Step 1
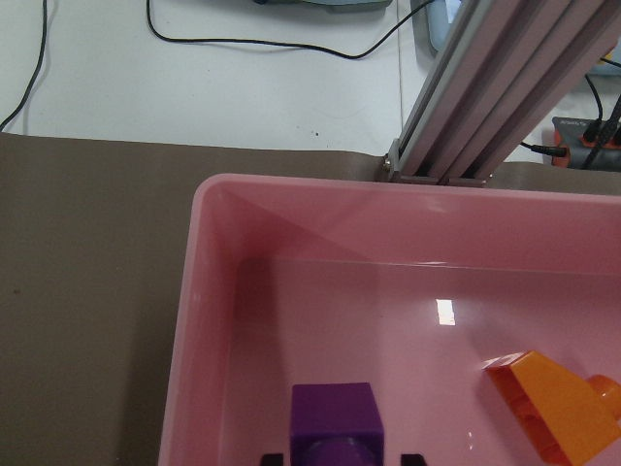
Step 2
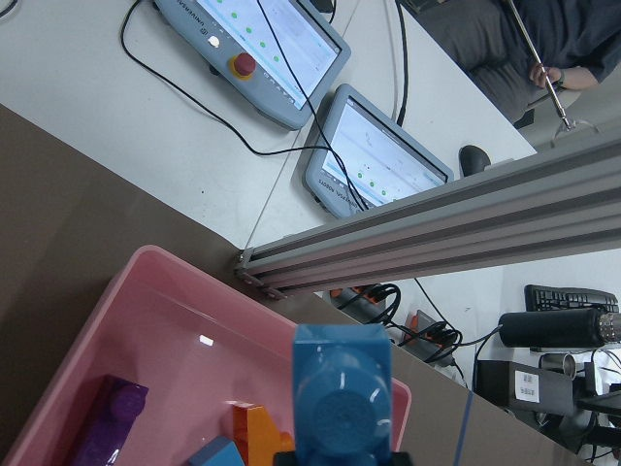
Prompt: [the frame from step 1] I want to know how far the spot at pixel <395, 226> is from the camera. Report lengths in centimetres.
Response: 25.6 centimeters

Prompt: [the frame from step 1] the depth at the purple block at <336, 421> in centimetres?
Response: 14.6 centimeters

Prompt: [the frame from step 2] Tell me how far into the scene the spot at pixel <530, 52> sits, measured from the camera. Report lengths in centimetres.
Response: 153.8 centimeters

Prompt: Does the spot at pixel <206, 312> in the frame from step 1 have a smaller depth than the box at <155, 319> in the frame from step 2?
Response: Yes

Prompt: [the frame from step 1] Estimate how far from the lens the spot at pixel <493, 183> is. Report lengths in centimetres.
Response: 33.2 centimeters

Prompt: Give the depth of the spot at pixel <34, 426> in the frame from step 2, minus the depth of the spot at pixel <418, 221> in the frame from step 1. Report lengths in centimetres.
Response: 3.8 centimeters

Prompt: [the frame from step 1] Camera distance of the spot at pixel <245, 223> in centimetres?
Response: 25.7 centimeters

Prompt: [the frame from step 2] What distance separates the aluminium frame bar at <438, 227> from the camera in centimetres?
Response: 28.3 centimeters

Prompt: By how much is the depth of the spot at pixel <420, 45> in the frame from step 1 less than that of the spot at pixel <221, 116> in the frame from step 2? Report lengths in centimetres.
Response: 13.7 centimeters

